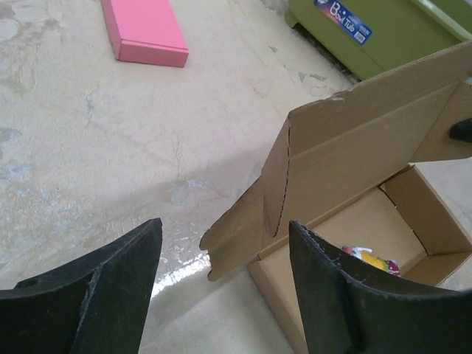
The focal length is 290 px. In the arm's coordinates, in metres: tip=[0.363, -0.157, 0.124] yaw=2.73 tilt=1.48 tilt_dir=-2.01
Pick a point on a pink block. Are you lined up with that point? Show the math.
Pink block: at (144, 33)
Going straight down, the gripper lands at: (180, 285)
Gap right in the image ≈ -0.085 m
Gap up in the image ≈ 0.275 m
Image right, in the arm's axes = (cos(yaw), sin(yaw)) = (cos(2.73), sin(2.73)) = (-0.916, 0.400)
Image up, in the arm's axes = (-sin(yaw), cos(yaw)) = (-0.400, -0.916)
Move = gap right × image right + gap up × image up = -0.085 × (-0.916, 0.400) + 0.275 × (-0.400, -0.916) = (-0.032, -0.286) m
Goal = tip + move = (0.363, -0.157) + (-0.032, -0.286) = (0.331, -0.443) m
Length of the move = √((-0.032)² + (-0.286)²) = 0.288 m
Lined up (within 0.02 m)? 0.288 ≥ 0.02, so no
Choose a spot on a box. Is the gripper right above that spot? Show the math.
Box: at (338, 175)
Going straight down, the gripper lands at: (180, 285)
Gap right in the image ≈ 0.081 m
Gap up in the image ≈ 0.054 m
Image right, in the arm's axes = (cos(yaw), sin(yaw)) = (cos(2.73), sin(2.73)) = (-0.916, 0.400)
Image up, in the arm's axes = (-sin(yaw), cos(yaw)) = (-0.400, -0.916)
Move = gap right × image right + gap up × image up = 0.081 × (-0.916, 0.400) + 0.054 × (-0.400, -0.916) = (-0.096, -0.017) m
Goal = tip + move = (0.363, -0.157) + (-0.096, -0.017) = (0.267, -0.174) m
Length of the move = √((-0.096)² + (-0.017)²) = 0.097 m
Lined up (within 0.02 m)? 0.097 ≥ 0.02, so no
